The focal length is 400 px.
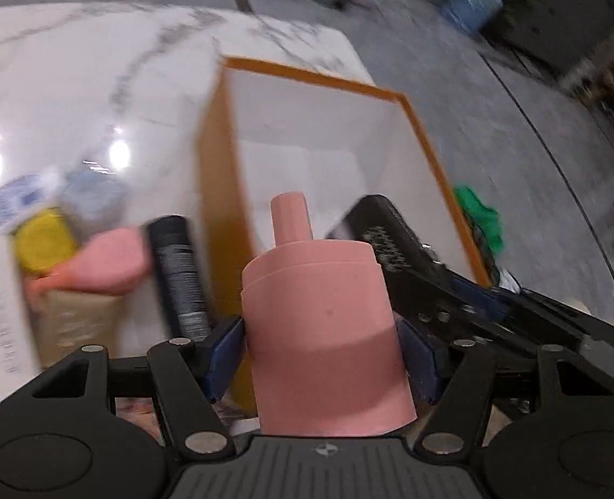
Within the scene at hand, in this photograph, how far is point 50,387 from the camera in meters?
0.074

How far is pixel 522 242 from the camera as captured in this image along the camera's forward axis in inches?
54.08

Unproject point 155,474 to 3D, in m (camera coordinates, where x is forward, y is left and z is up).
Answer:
(0.052, 0.024, -0.035)

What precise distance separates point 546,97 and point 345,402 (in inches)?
124.18

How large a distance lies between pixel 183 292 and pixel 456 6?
2669 millimetres

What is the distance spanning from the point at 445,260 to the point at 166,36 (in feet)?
1.524

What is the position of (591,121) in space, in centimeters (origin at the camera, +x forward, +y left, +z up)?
(292.2, -263.0, 115.8)

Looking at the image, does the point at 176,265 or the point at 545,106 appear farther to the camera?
the point at 545,106

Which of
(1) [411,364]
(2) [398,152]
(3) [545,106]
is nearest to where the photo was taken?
(1) [411,364]

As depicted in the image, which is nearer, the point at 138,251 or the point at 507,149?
the point at 138,251

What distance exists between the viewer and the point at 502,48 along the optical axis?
2.528 m

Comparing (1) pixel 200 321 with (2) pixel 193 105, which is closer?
(1) pixel 200 321

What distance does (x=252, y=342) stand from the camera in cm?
13.6

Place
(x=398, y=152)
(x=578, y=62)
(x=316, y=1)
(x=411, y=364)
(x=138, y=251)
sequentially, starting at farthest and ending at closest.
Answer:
(x=578, y=62) > (x=316, y=1) > (x=398, y=152) > (x=138, y=251) > (x=411, y=364)

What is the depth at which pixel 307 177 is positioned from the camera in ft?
1.537

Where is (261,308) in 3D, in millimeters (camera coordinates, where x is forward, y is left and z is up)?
(135, 15, -20)

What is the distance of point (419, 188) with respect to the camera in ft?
1.377

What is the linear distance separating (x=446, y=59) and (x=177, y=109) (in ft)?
6.130

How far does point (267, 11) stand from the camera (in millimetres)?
1371

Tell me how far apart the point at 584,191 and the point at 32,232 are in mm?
2525

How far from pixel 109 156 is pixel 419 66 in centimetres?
166.3

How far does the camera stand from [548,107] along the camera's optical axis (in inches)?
93.19

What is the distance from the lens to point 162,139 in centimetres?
40.8
